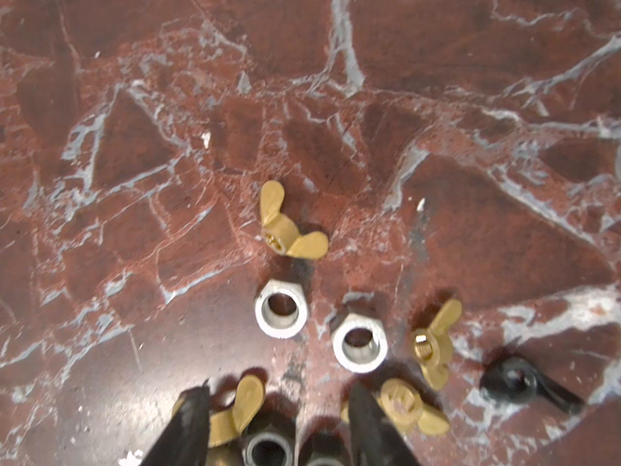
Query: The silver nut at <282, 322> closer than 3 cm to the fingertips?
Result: no
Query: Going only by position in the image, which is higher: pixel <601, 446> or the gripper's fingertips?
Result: the gripper's fingertips
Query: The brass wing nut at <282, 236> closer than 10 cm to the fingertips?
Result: yes
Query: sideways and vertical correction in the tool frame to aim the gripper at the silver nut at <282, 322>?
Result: right by 0.5 cm and down by 2.5 cm
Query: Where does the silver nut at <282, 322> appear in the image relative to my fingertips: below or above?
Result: above
